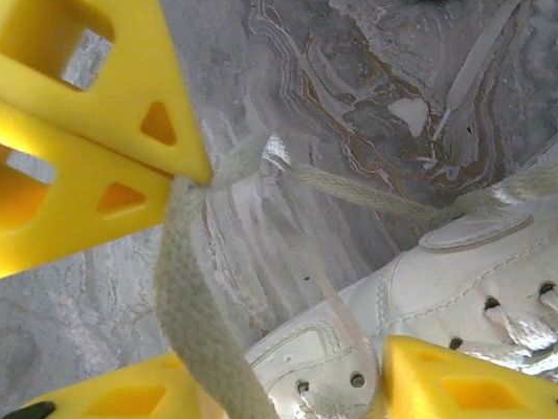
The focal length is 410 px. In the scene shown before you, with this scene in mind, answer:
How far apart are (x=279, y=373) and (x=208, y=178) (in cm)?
7.2

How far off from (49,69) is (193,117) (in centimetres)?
2.0

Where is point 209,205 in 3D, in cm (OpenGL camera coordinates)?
(-3.3, 0.2, -19.7)

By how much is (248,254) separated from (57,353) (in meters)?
0.093

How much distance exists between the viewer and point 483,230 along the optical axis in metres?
0.110

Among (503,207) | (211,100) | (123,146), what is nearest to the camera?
(123,146)

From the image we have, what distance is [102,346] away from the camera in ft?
0.596

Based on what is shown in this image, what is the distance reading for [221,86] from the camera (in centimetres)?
21.5

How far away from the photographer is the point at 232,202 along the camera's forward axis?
196 millimetres

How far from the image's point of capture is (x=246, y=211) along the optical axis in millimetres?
194

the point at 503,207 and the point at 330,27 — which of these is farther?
the point at 330,27

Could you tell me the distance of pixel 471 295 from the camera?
0.101 metres

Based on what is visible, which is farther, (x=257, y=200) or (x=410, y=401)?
(x=257, y=200)

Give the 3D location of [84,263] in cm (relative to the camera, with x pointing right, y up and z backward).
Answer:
(-9.0, -2.5, -19.3)

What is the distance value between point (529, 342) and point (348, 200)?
112 mm

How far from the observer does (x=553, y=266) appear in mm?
90

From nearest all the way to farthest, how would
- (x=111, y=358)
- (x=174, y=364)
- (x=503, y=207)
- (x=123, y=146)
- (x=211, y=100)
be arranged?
1. (x=123, y=146)
2. (x=174, y=364)
3. (x=503, y=207)
4. (x=111, y=358)
5. (x=211, y=100)

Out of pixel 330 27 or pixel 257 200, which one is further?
pixel 330 27

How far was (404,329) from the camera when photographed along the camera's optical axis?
106mm

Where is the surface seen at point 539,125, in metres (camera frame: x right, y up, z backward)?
(0.130, 0.042, -0.195)

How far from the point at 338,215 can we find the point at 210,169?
130 mm

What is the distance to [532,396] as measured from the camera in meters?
0.063

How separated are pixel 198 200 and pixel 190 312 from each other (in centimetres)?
1.7
